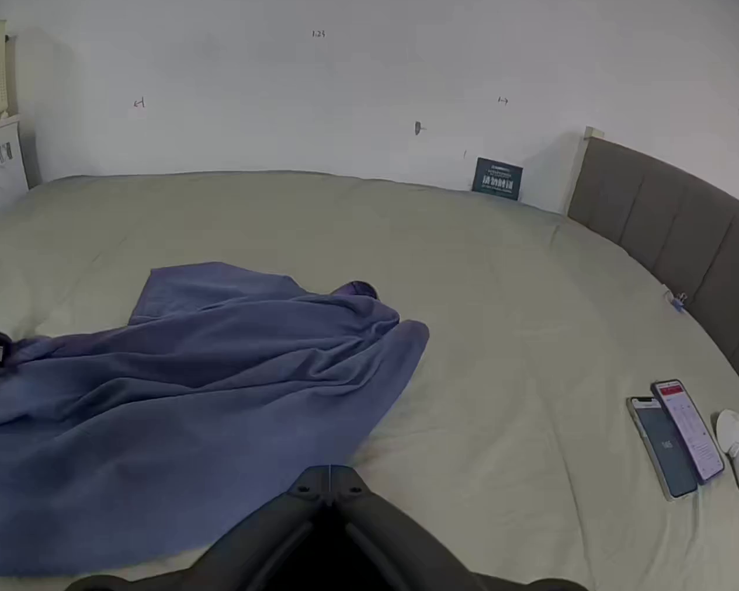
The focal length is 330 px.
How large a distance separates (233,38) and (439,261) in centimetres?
96.7

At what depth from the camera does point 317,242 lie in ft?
1.770

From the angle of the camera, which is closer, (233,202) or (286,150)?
(233,202)

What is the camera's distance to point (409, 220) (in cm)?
69.6

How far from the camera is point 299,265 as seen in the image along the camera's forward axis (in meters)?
0.465

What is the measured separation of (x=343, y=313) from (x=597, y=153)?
3.518 feet

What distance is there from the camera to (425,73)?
35.40 inches

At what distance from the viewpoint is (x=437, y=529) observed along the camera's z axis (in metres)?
0.196

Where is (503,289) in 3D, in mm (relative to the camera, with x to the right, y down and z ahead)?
(208, -11, 491)

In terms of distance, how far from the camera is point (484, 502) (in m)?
0.217

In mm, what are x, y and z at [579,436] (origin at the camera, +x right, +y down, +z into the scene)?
(219, 137, 278)

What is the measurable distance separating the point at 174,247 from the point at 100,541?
1.461 ft

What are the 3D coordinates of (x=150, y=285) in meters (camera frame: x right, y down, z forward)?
(-0.282, -0.018, 0.368)

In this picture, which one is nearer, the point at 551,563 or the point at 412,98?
the point at 551,563

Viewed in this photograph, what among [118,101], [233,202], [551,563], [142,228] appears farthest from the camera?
[118,101]

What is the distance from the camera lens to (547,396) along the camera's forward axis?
1.050 feet

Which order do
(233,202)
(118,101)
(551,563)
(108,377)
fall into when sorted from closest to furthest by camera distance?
(551,563) → (108,377) → (233,202) → (118,101)

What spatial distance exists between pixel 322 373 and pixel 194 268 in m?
0.272

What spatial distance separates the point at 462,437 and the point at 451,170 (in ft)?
3.259

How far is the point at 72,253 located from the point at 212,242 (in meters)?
0.270

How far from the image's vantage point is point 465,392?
31.0 centimetres

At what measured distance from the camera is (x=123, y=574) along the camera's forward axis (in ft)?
0.365

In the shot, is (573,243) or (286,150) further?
(286,150)
